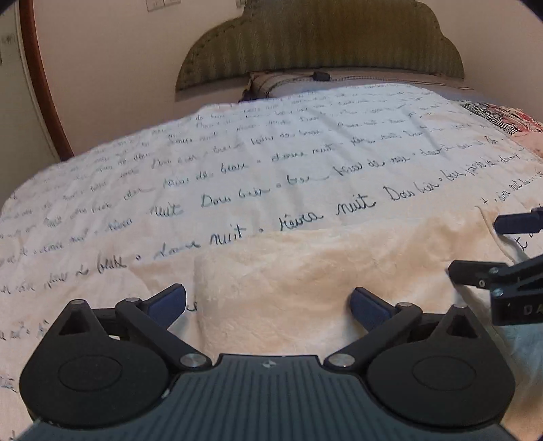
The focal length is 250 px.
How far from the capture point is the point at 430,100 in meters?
0.508

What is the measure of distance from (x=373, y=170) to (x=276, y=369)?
0.270m

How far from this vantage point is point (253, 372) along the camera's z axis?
0.188 ft

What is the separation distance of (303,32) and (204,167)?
1180mm

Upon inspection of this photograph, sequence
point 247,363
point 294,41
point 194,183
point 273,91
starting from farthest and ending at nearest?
point 294,41, point 273,91, point 194,183, point 247,363

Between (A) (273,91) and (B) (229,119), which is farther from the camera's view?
(A) (273,91)

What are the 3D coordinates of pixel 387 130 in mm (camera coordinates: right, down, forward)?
(192, -163, 364)

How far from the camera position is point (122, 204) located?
0.284m

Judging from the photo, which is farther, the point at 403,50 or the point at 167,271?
the point at 403,50

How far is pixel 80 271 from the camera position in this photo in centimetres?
20.6

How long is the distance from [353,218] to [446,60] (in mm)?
1992

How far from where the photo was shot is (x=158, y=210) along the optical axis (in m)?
0.265

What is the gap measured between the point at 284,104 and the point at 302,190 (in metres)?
0.336

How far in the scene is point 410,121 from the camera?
395mm

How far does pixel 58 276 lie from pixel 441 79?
6.368ft

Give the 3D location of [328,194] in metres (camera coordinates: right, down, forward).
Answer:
(0.058, -0.035, 0.252)

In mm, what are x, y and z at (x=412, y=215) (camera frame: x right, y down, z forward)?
(136, -13, 217)

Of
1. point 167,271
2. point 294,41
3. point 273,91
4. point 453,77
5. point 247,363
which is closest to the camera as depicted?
point 247,363

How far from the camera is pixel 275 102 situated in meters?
0.529

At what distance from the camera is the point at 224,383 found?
53 mm

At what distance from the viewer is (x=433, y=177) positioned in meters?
0.258

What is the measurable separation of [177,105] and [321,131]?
3.492 feet

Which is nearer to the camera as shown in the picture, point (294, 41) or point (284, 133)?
point (284, 133)
